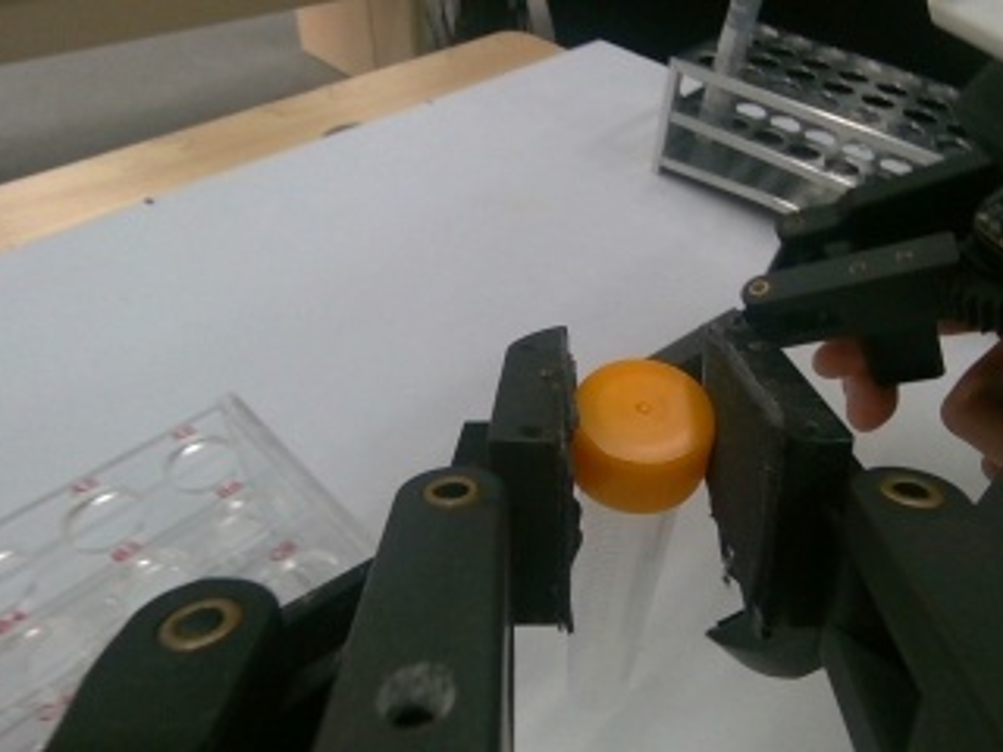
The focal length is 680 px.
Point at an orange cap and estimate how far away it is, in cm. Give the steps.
Position in the image: (644, 440)
Opposite edges: (644, 361), (644, 512)
Span in pixels = 512 - 361 = 151 px
True span: about 2.2 cm
Distance from the camera = focal length * true span / span in pixels = 680 * 2.2 / 151 = 9.9 cm
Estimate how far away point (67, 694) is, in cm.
13.5
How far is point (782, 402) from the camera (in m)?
0.08
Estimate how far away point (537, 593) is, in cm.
8.2
